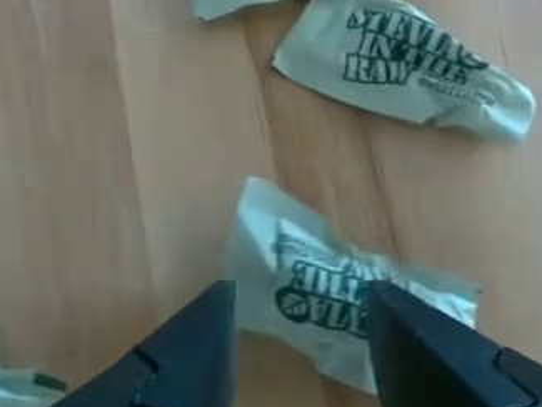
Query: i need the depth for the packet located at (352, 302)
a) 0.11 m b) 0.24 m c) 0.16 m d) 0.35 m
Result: a)
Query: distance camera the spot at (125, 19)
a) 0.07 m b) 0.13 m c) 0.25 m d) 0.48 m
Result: b)
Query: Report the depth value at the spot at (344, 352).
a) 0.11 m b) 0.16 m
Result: a)
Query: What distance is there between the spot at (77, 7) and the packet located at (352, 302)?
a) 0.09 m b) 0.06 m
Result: a)
